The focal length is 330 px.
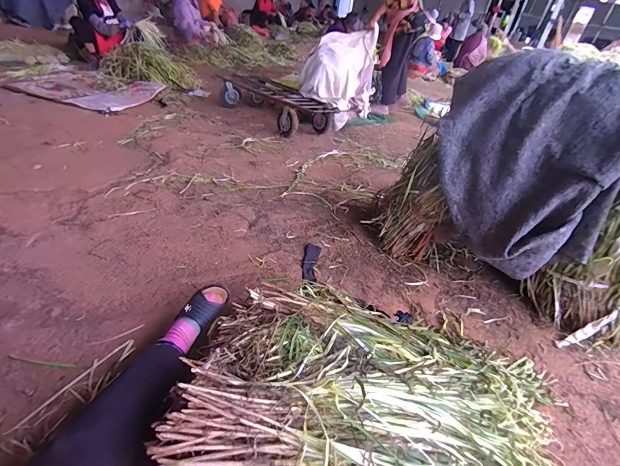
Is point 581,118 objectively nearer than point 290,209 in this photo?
Yes

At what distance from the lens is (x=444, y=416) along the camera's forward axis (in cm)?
68.3

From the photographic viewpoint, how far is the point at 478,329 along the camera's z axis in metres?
1.02

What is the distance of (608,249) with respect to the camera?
903mm

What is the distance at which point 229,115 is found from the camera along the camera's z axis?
232.5 cm

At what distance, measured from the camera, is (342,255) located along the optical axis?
4.035ft

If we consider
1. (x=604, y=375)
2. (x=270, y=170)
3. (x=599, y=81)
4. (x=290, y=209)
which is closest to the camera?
(x=599, y=81)

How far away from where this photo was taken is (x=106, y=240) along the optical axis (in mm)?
1174

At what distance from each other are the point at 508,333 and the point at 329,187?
0.98 meters

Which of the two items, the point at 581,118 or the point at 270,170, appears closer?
the point at 581,118

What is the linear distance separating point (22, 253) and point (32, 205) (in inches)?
12.50

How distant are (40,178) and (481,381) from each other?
180.8cm

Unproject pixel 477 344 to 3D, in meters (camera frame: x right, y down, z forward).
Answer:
(0.496, 0.331, 0.964)

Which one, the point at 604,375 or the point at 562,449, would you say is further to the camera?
the point at 604,375

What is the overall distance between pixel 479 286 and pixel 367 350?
62.1 cm

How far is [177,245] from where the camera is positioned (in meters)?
1.18

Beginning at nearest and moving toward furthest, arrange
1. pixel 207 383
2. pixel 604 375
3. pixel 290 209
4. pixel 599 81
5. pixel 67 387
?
pixel 207 383
pixel 67 387
pixel 599 81
pixel 604 375
pixel 290 209

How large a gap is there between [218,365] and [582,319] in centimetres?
109.1

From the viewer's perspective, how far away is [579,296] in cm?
100.6

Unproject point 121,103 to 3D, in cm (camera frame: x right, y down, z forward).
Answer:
(-127.5, -87.2, 219.6)

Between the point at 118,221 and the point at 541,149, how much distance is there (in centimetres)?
144.2

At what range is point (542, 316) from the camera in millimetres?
1080

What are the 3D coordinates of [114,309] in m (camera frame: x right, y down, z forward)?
(-0.571, 0.222, 0.948)
